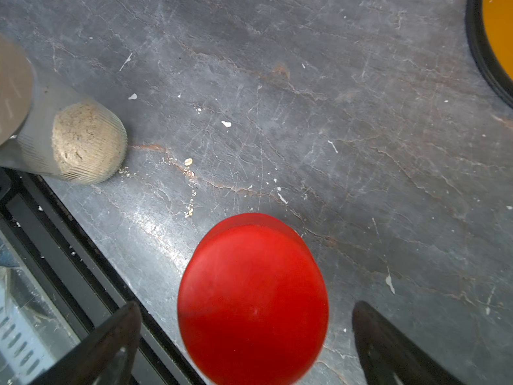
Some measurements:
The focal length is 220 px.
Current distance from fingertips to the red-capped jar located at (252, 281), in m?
About 0.022m straight-line.

